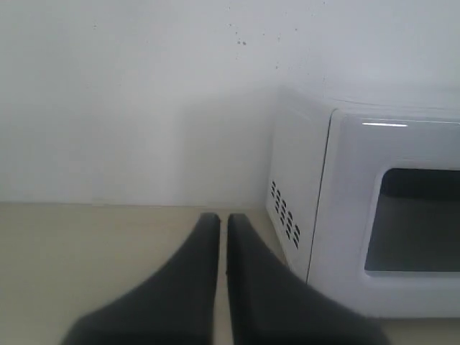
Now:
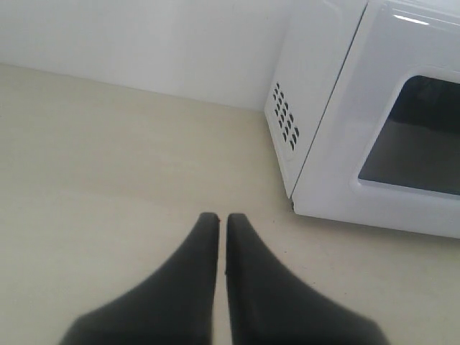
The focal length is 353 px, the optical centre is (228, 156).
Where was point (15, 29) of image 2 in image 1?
[30, 169]
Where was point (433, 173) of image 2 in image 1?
[436, 254]
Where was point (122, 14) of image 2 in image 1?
[125, 142]
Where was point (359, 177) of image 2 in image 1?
[366, 268]
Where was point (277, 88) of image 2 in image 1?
[273, 186]
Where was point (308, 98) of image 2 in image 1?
[302, 196]
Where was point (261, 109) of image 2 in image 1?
[264, 207]
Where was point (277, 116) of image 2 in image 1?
[278, 214]
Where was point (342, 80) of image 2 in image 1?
[326, 180]
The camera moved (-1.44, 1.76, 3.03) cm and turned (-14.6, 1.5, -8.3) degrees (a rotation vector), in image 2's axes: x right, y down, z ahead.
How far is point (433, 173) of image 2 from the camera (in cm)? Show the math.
Match in image 1: (436, 254)
Lens distortion: small
Without the rotation = (436, 254) rotated by (14.6, -1.5, 8.3) degrees = (406, 188)
Shift in x = 406 - 433 = -27 px
Pixels from centre = 406 - 228 = 178 px
Depth = (focal length * move right - pixels from centre * move ahead) / shift = (353 * (-1.44) - 178 * 3.03) / (-27) = (-508.32 - 539.34) / (-27) = -1047.66 / (-27) = 38.8 cm
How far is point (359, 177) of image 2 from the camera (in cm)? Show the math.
Match in image 1: (366, 268)
Lens distortion: small
Without the rotation = (366, 268) rotated by (14.6, -1.5, 8.3) degrees = (338, 191)
Shift in x = 338 - 359 = -21 px
Pixels from centre = 338 - 228 = 110 px
Depth = (focal length * move right - pixels from centre * move ahead) / shift = (353 * (-1.44) - 110 * 3.03) / (-21) = (-508.32 - 333.3) / (-21) = -841.62 / (-21) = 40.1 cm
